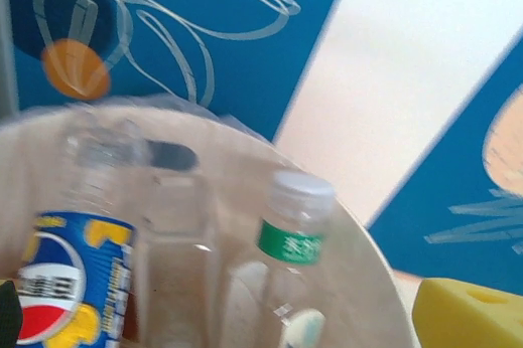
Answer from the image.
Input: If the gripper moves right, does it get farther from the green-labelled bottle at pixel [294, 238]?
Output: Nope
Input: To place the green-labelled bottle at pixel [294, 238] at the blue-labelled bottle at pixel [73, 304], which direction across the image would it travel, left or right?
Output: Left
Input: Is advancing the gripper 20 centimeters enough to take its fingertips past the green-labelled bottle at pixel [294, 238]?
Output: Yep
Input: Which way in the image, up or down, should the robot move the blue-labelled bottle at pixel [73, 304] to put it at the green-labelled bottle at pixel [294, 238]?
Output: Up
